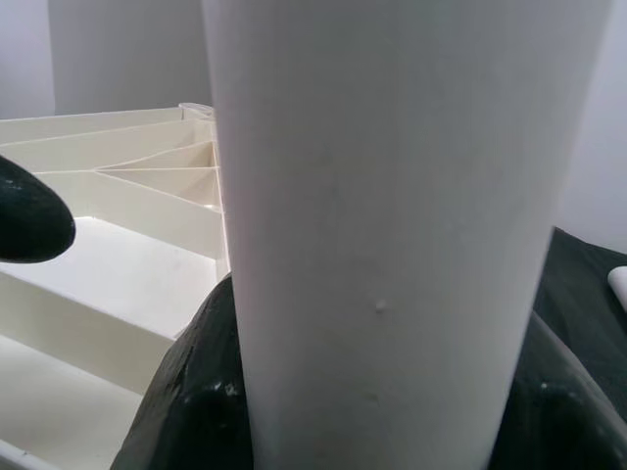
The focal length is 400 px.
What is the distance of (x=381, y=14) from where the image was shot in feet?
0.138

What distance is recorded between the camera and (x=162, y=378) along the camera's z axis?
0.060m

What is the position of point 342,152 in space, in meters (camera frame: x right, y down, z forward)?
(0.003, -0.009, 0.047)

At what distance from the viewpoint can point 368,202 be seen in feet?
0.160

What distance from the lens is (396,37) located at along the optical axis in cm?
4.3

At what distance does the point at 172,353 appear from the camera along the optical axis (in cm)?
6.3

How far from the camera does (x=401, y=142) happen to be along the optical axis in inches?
1.81

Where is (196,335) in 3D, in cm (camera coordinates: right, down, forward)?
(-1.9, 1.7, 6.2)

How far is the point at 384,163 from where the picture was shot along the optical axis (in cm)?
4.7

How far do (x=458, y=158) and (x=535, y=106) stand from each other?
0.011 m

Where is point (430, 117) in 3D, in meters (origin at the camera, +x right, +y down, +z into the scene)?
(0.013, -0.012, 0.045)

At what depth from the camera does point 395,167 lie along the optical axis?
1.85 inches

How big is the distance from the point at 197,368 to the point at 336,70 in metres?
0.045

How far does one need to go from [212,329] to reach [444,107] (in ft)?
0.151

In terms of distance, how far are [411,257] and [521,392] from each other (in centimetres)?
2.7

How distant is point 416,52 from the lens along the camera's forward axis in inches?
1.70

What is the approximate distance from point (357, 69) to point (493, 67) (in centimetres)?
1.5

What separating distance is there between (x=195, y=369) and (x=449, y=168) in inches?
1.75
